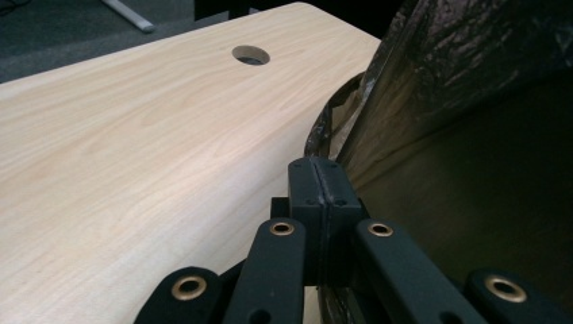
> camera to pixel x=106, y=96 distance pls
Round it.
27 centimetres
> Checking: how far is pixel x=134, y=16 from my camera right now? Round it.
161 centimetres
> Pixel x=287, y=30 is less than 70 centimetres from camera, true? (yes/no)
Yes
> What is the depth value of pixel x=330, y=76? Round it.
39 centimetres
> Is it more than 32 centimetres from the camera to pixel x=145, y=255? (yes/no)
No
